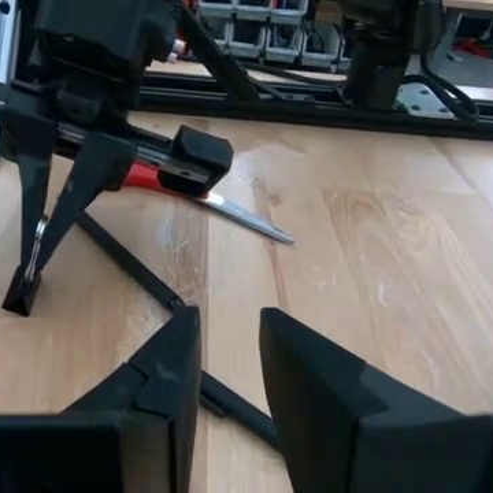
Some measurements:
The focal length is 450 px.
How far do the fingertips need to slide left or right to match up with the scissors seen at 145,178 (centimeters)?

Left 4.2 cm.

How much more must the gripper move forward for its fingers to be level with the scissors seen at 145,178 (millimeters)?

248 mm.

